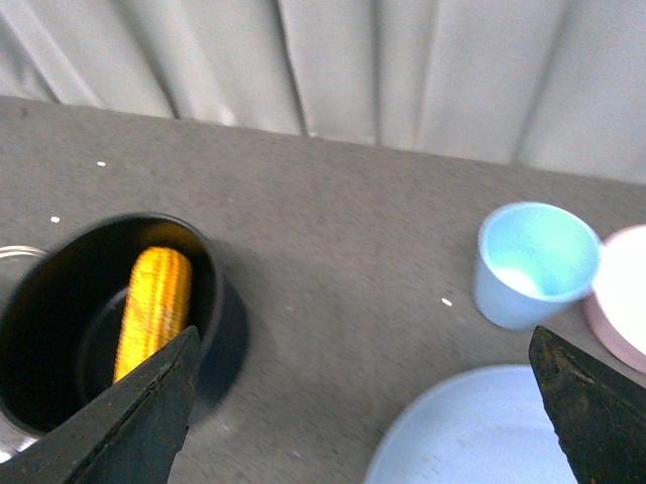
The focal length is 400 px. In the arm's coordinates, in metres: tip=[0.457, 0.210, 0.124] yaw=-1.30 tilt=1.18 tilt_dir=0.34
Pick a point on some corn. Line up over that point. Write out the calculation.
Corn: at (155, 313)
Going straight down, the gripper lands at: (383, 466)
Gap right in the image ≈ -0.173 m
Gap up in the image ≈ 0.107 m
Image right, in the arm's axes = (cos(yaw), sin(yaw)) = (cos(-1.30), sin(-1.30)) = (0.267, -0.964)
Image up, in the arm's axes = (-sin(yaw), cos(yaw)) = (0.964, 0.267)
Move = gap right · image right + gap up · image up = -0.173 · (0.267, -0.964) + 0.107 · (0.964, 0.267) = (0.057, 0.195) m
Goal = tip + move = (0.457, 0.210) + (0.057, 0.195) = (0.514, 0.405) m
Length of the move = √(0.057² + 0.195²) = 0.203 m
Lined up already (within 0.02 m)? 0.203 ≥ 0.02, so no
